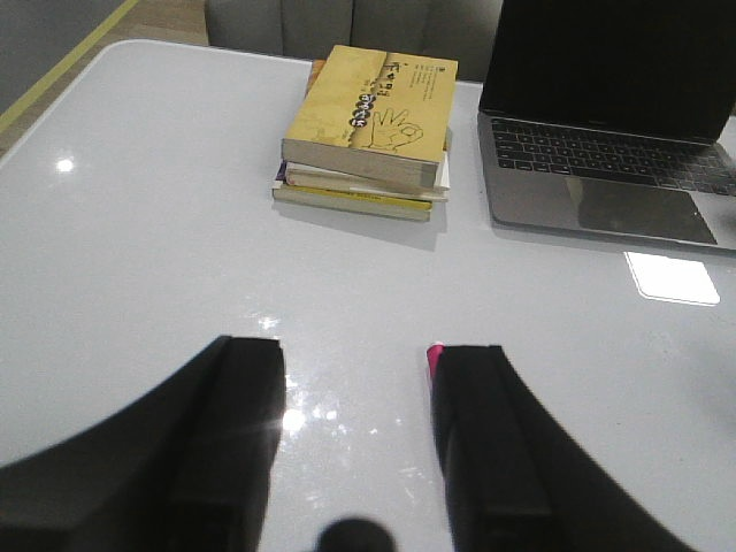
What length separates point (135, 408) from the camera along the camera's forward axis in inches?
3.34

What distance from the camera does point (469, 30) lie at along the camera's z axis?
93.5 cm

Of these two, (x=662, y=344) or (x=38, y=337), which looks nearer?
(x=38, y=337)

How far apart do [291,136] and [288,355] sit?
206 mm

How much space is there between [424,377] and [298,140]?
0.239m

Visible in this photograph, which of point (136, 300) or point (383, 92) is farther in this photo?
point (383, 92)

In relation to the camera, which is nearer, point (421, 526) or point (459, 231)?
point (421, 526)

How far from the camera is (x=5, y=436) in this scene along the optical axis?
350 mm

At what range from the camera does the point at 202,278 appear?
0.460 metres

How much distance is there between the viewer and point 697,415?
16.46 inches

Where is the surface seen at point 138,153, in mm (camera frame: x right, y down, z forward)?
(-231, -97, 570)

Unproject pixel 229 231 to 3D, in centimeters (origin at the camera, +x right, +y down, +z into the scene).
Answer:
(-12.5, -1.7, 50.4)

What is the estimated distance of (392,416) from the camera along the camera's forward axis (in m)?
0.389

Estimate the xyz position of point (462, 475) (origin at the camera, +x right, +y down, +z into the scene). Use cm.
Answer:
(1.4, 3.3, 8.4)

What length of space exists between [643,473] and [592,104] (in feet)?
1.482

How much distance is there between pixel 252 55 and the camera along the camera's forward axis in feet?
2.466

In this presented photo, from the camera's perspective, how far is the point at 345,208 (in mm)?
540

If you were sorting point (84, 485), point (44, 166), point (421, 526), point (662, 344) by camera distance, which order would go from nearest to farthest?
point (84, 485)
point (421, 526)
point (662, 344)
point (44, 166)

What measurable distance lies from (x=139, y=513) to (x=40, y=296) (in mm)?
422

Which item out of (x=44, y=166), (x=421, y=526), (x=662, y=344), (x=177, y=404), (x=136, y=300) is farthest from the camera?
(x=44, y=166)

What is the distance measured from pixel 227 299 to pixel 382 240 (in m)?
0.151

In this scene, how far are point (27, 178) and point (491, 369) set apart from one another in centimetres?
54.4

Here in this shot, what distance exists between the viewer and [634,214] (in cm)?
57.4
